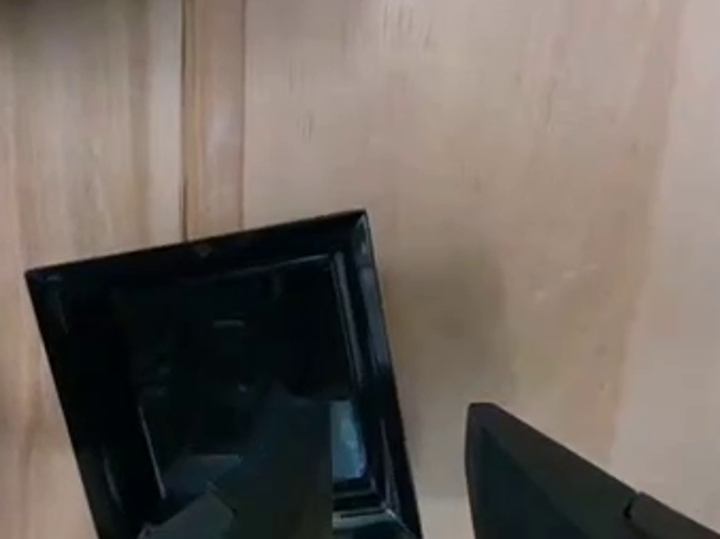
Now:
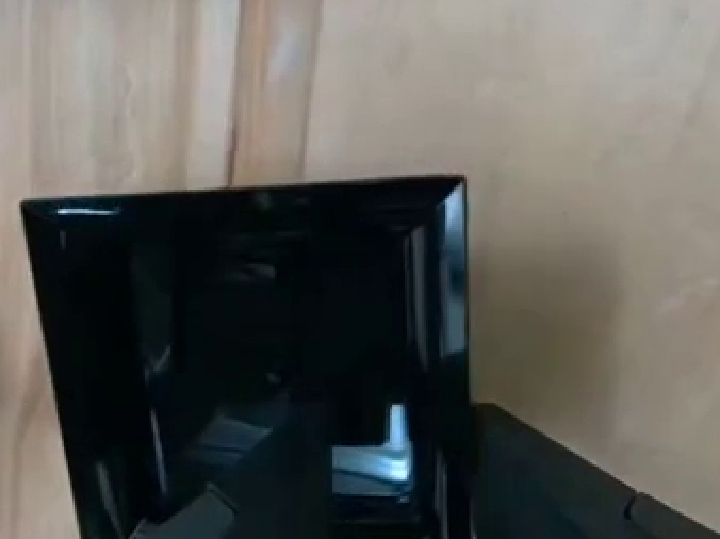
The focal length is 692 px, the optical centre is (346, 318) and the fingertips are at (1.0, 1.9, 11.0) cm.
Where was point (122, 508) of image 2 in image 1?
[120, 508]
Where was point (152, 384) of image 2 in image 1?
[144, 406]
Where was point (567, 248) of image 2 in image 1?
[455, 256]
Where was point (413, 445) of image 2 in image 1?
[361, 427]
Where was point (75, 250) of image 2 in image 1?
[67, 302]
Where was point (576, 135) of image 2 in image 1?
[449, 172]
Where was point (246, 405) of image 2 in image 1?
[224, 413]
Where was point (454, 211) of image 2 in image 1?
[362, 239]
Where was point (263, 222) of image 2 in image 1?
[217, 263]
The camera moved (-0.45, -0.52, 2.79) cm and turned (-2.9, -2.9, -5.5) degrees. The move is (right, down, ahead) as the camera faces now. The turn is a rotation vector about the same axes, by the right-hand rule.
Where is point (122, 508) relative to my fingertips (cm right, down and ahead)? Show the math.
Same point in image 1: (120, 508)
Lens distortion: small
Corrected for the turn = (120, 508) rotated by (2.9, 2.9, 5.5) degrees = (146, 448)
Parallax in y = 448 - 508 = -60 px
Pixels from centre = 448 - 318 = 130 px
Depth = (focal length * move down - pixels from centre * move ahead) / parallax = (692 * (-0.52) - 130 * 2.79) / (-60) = (-359.84 - 362.7) / (-60) = -722.54 / (-60) = 12.0 cm
Right of the camera = (x - centre x) * depth / focal length = (122 - 346) * 12.0 / 692 = -3.9 cm
Down from the camera = (y - centre y) * depth / focal length = (508 - 318) * 12.0 / 692 = 3.3 cm
From the fingertips = (right, down, depth) - fingertips = (-3.9, 3.3, 12.0) - (1.0, 1.9, 11.0) = (-4.9, 1.4, 1.0) cm
Between the fingers? maybe
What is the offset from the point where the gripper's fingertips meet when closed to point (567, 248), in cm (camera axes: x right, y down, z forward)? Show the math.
Same point in image 1: (455, 256)
Lens distortion: small
Corrected for the turn = (455, 256) rotated by (2.9, 2.9, 5.5) degrees = (499, 232)
Parallax in x = 499 - 567 = -68 px
Pixels from centre = 499 - 346 = 153 px
Depth = (focal length * move right - pixels from centre * move ahead) / parallax = (692 * (-0.45) - 153 * 2.79) / (-68) = (-311.4 - 426.87) / (-68) = -738.27 / (-68) = 10.9 cm
Right of the camera = (x - centre x) * depth / focal length = (567 - 346) * 10.9 / 692 = 3.5 cm
Down from the camera = (y - centre y) * depth / focal length = (248 - 318) * 10.9 / 692 = -1.1 cm
From the fingertips = (right, down, depth) - fingertips = (3.5, -1.1, 10.9) - (1.0, 1.9, 11.0) = (2.5, -3.0, -0.1) cm
Between the fingers? no
